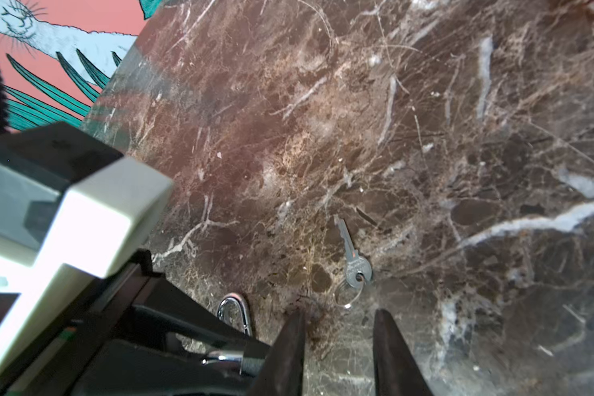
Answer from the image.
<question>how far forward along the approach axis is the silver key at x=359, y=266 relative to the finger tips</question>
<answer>~5.5 cm</answer>
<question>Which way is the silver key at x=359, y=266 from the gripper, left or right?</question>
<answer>right</answer>
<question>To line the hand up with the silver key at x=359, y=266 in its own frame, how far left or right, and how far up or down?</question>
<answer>right 1.5 cm / down 2.9 cm</answer>
